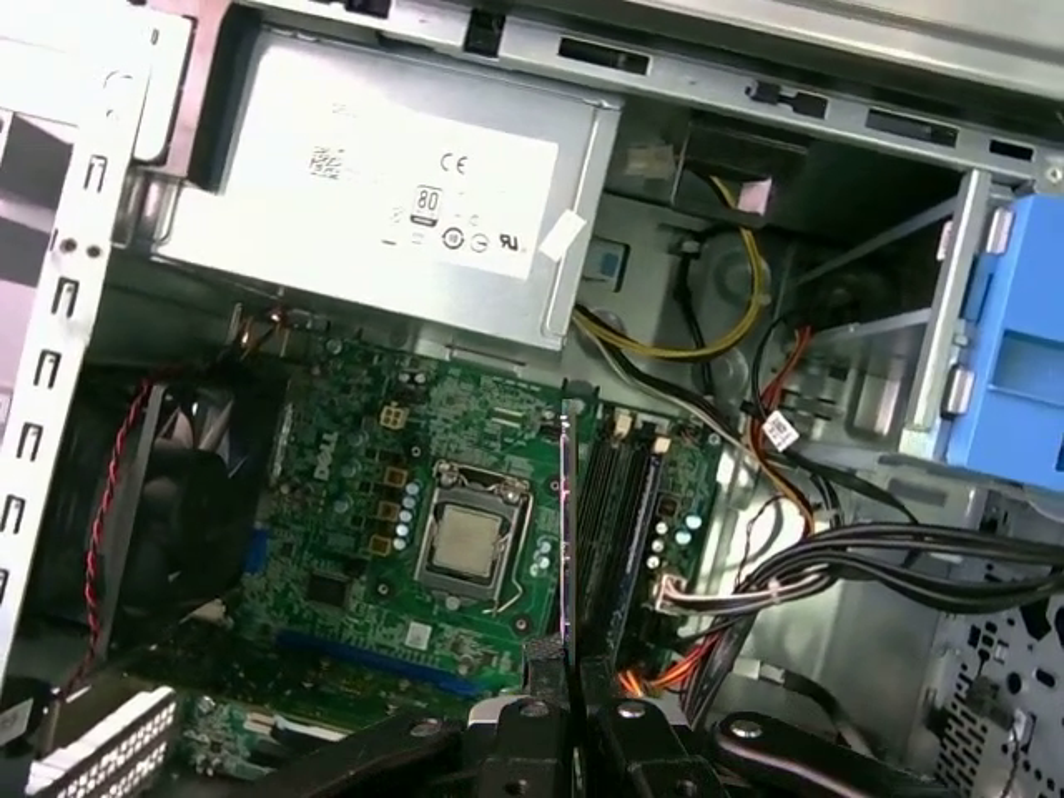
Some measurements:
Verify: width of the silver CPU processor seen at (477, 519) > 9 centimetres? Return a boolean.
False
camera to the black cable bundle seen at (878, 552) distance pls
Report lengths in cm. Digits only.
27.3
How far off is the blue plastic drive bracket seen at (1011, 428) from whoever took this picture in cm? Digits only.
18.5
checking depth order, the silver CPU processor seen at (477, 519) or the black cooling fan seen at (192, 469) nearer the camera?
black cooling fan
